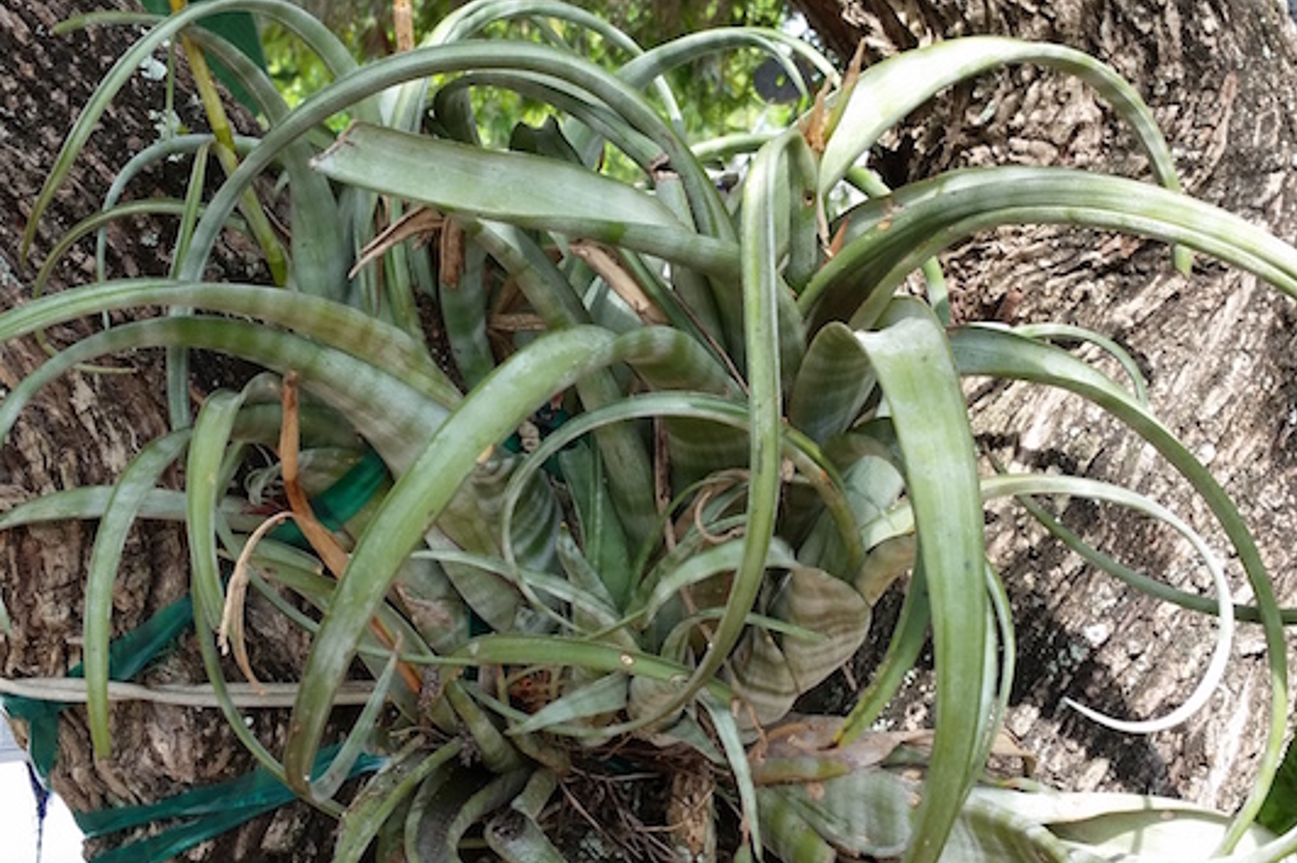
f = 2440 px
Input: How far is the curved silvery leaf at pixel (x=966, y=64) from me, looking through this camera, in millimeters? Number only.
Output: 946
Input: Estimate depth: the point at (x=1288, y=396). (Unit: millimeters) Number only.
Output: 1273
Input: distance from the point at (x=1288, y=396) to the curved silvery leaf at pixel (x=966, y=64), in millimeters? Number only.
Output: 395
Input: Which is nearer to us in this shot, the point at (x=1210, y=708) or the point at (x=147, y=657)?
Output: point at (x=147, y=657)
